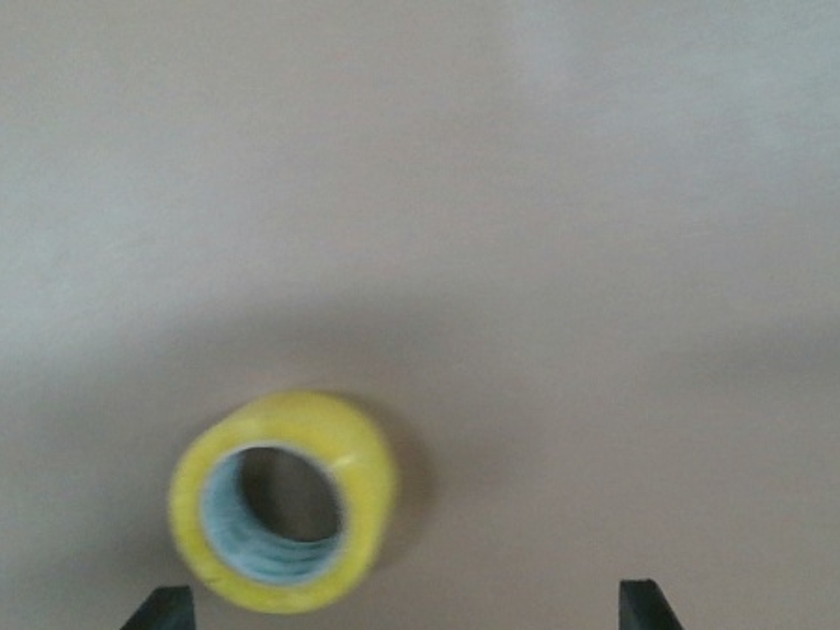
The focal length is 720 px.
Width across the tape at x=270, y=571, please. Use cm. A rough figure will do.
11 cm

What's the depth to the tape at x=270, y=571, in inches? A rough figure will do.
15 in

